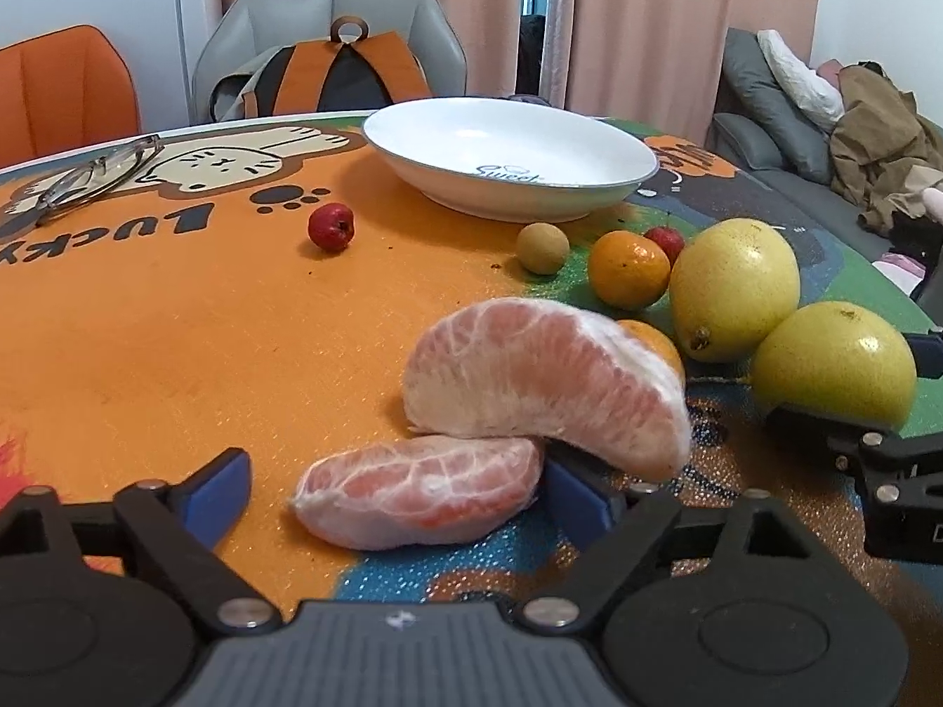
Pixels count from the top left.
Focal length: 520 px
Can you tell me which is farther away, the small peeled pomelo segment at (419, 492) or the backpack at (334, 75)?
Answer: the backpack
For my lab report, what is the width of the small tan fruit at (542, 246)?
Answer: 1.1in
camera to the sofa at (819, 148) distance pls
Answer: 54.8in
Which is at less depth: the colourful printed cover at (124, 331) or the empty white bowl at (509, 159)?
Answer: the colourful printed cover
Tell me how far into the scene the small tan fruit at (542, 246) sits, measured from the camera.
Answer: 9.6in
